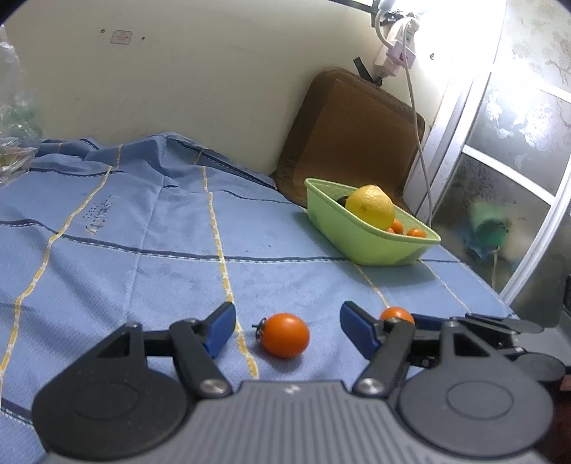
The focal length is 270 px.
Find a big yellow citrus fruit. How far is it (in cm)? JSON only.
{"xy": [369, 203], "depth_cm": 30.8}
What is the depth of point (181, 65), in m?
0.34
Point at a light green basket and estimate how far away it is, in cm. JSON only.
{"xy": [367, 245], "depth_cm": 29.1}
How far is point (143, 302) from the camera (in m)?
0.16
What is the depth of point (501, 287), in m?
0.50
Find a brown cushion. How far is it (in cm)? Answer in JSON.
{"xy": [352, 134], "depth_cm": 51.7}
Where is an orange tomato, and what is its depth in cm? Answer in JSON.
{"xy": [284, 336], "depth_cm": 15.5}
